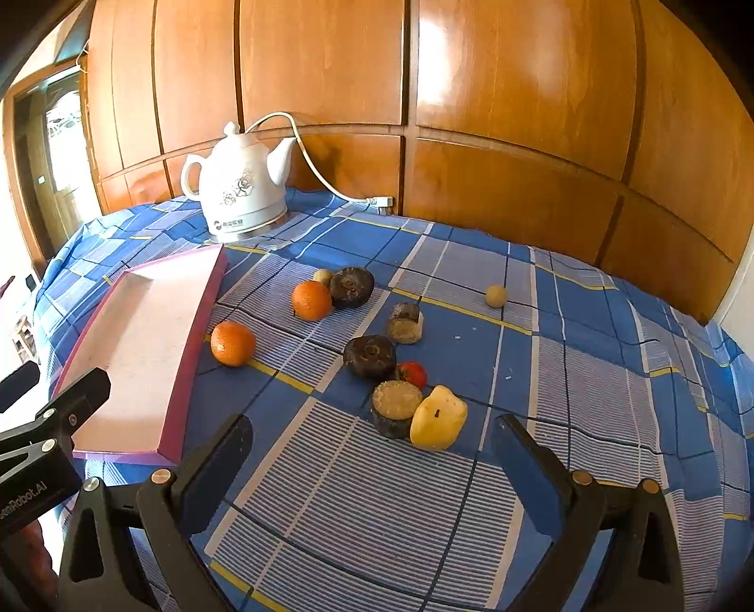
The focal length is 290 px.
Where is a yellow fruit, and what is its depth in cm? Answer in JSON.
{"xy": [437, 417], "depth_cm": 16.2}
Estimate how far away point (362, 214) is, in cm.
47.4
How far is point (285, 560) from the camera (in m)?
0.125
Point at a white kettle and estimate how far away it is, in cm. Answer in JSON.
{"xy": [241, 189], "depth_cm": 36.5}
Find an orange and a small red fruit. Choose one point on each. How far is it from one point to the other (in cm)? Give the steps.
Orange: pixel (232, 342), depth ≈ 21.5 cm
Small red fruit: pixel (413, 374), depth ≈ 21.2 cm
Gap in the image plane ≈ 14.5 cm
Depth gap = 21.5 - 21.2 = 0.3 cm
Straight-line distance = √(gap in the image plane² + depth gap²) = √(14.5² + 0.3²) = 14.5 cm
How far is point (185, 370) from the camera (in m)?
0.203
